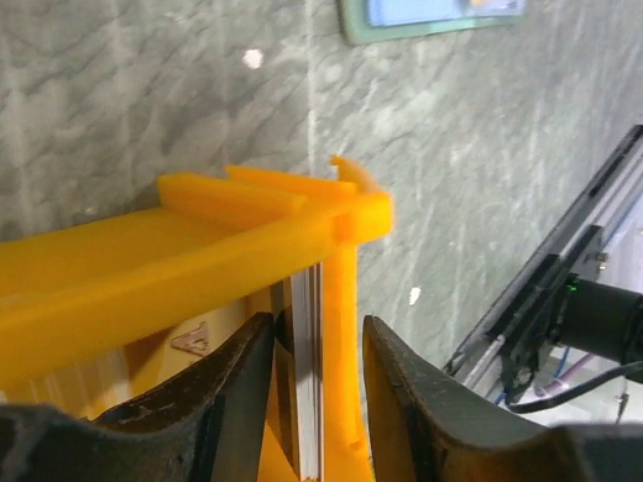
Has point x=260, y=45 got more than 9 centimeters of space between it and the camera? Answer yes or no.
Yes

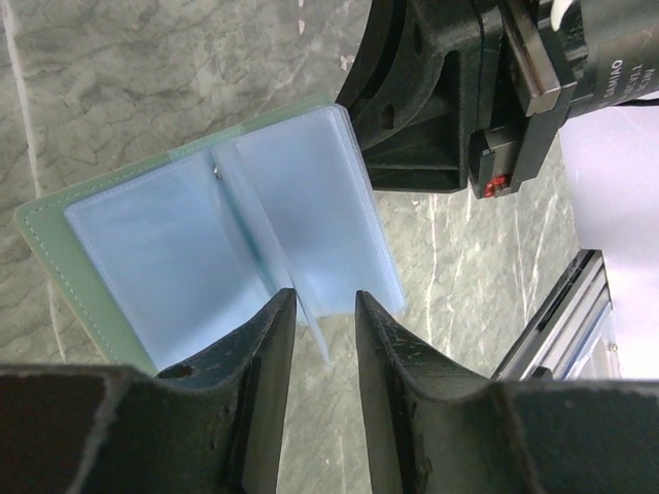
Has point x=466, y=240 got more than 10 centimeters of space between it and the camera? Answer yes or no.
Yes

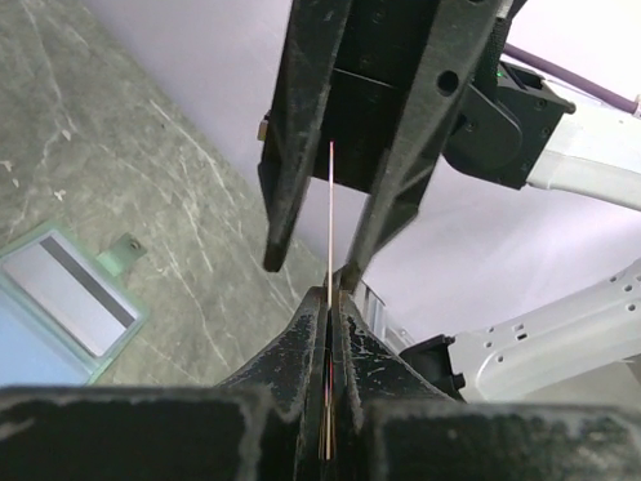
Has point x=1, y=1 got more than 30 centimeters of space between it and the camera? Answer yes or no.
Yes

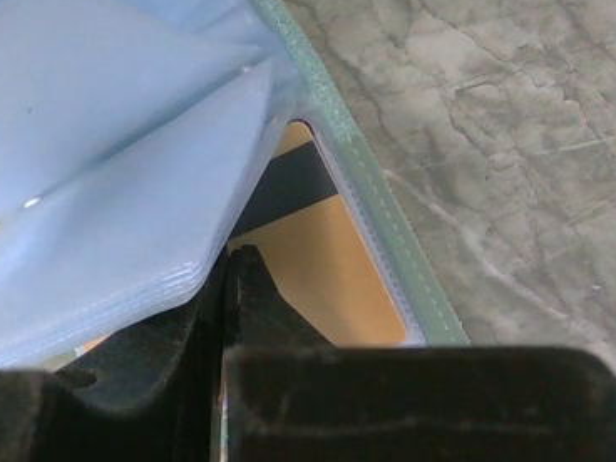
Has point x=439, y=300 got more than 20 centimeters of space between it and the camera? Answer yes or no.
No

